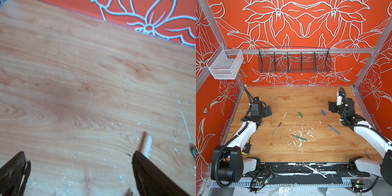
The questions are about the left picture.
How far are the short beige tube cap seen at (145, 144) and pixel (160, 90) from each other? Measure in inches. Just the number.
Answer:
6
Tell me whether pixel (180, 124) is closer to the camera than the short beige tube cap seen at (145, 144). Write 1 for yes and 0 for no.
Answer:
0
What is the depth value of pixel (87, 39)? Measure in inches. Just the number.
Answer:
13
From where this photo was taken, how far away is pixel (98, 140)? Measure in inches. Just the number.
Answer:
9
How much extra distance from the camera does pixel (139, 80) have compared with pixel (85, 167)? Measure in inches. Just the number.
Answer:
4
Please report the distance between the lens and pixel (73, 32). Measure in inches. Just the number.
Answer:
13
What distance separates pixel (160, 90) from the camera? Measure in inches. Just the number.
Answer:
13
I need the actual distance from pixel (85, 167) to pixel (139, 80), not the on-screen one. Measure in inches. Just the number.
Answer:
10
